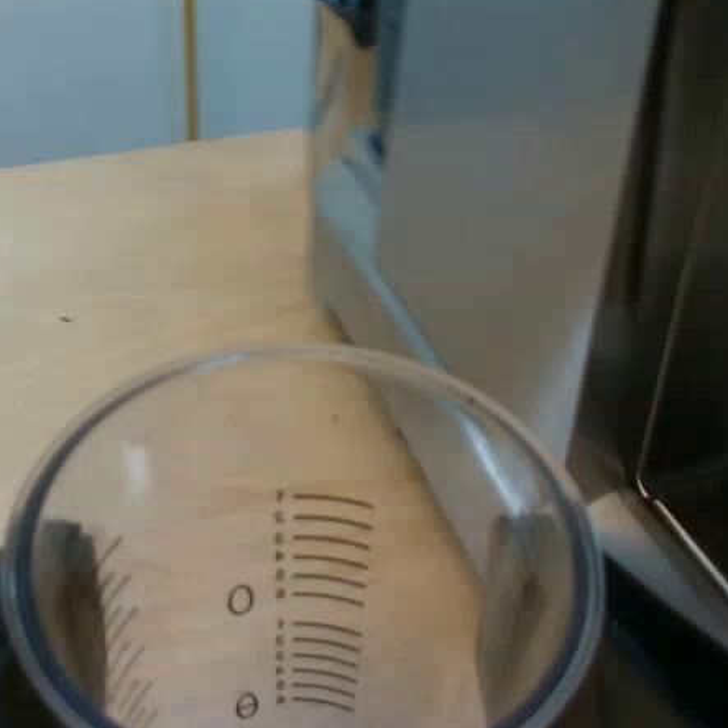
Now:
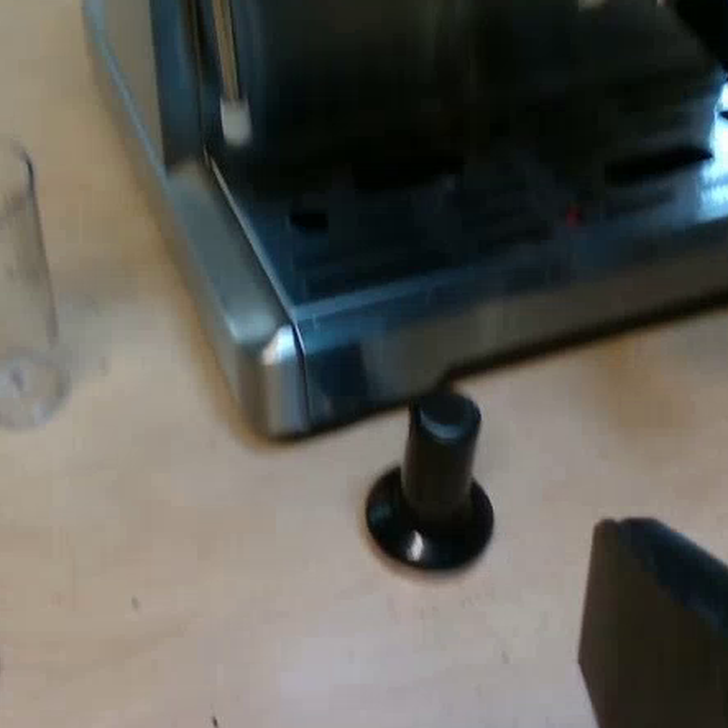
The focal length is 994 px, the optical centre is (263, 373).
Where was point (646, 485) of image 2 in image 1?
out of view
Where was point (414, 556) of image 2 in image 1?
out of view
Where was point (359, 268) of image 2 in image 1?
out of view
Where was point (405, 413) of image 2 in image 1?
out of view
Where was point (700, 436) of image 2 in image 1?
out of view
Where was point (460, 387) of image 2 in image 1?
out of view
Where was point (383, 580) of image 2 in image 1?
out of view
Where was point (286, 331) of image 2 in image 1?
out of view
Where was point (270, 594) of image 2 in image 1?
out of view
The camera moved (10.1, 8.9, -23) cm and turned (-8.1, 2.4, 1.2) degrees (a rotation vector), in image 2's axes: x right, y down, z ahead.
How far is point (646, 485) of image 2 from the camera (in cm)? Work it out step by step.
Same point in image 1: out of view, so can't triangulate
Depth ≈ 40.9 cm
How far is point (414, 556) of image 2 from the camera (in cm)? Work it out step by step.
Same point in image 1: out of view, so can't triangulate
Depth ≈ 37.3 cm
